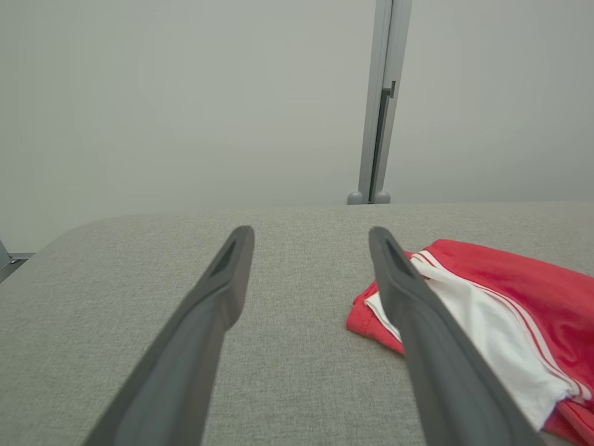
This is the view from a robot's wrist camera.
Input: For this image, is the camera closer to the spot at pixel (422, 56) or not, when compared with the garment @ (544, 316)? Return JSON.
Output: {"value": false}
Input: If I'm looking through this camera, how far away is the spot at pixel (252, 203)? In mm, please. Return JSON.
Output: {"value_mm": 776}
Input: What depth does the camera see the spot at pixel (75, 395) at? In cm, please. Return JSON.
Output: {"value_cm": 22.1}
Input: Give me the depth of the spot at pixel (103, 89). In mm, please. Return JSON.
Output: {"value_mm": 645}
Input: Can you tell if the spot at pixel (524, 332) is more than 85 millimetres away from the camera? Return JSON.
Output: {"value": true}
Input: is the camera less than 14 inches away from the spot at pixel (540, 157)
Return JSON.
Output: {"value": false}
